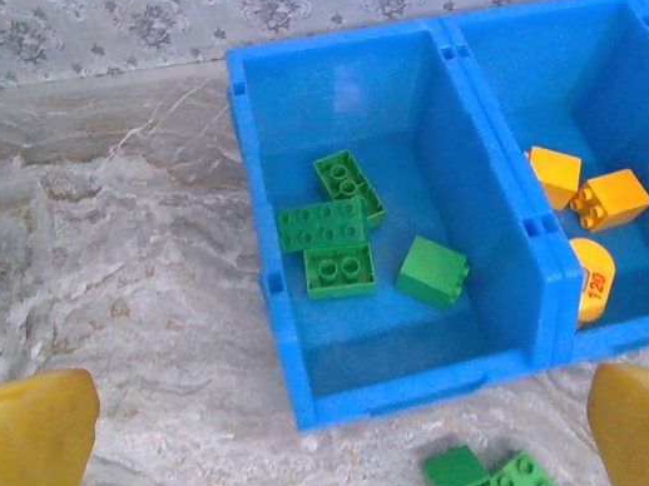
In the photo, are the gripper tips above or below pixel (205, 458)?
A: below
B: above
B
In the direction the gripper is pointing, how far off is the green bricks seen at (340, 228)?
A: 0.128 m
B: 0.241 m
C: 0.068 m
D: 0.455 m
B
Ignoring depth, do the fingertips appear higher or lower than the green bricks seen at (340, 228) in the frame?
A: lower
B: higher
A
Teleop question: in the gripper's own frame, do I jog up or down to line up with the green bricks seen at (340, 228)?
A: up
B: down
B
